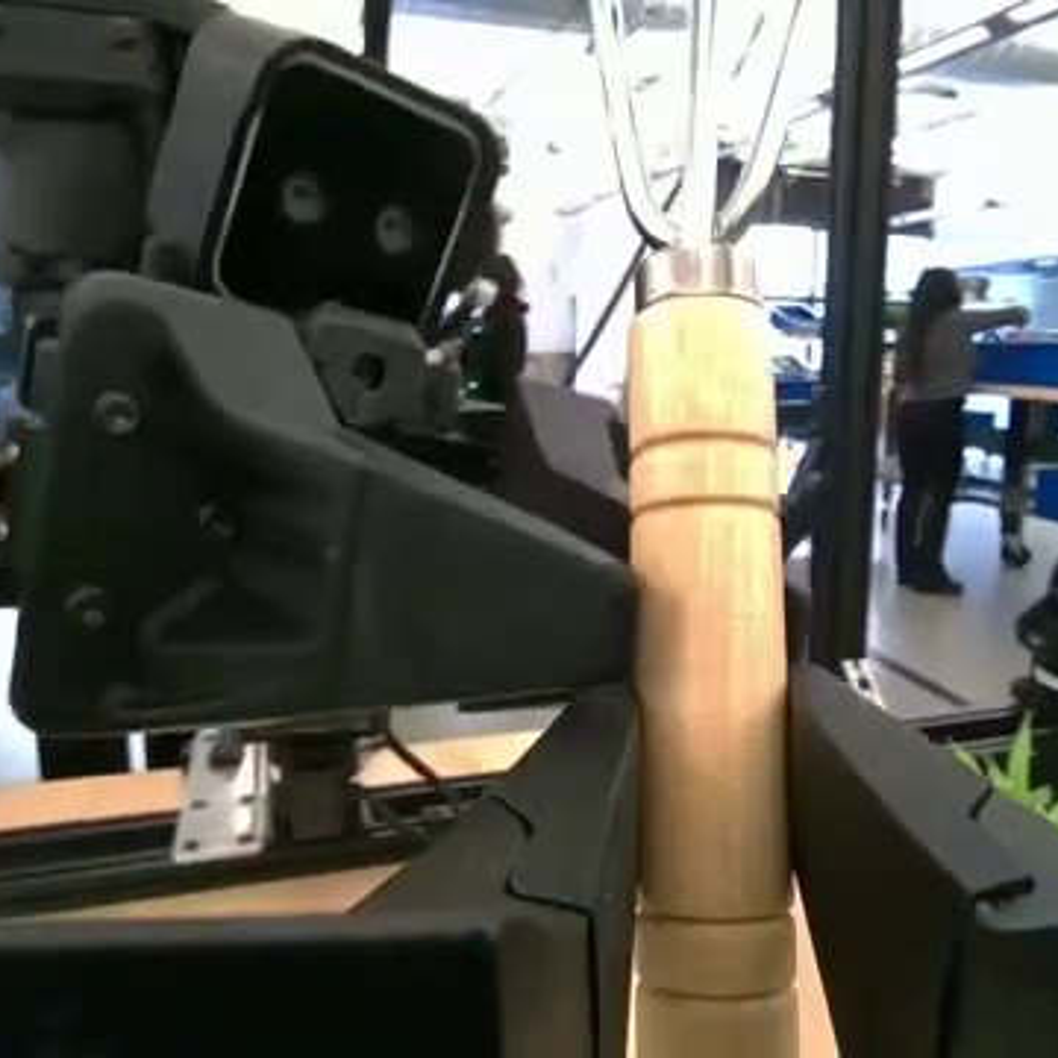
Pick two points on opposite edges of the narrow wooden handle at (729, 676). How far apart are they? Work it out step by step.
Actual size ≈ 1.5 cm
Edge pixels: (635, 678), (785, 676)
Apparent size = √((785 − 635)² + (678 − 676)²) = 150 px
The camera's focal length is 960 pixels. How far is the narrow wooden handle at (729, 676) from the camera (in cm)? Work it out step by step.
Distance = focal length × actual size / apparent size = 960 × 1.5 / 150 = 9.6 cm
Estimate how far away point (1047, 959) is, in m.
0.049
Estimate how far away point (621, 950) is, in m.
0.074
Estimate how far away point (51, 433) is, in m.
0.115
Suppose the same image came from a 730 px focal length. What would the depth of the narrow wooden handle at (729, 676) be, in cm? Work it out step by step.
Distance = focal length × actual size / apparent size = 730 × 1.5 / 150 = 7.3 cm
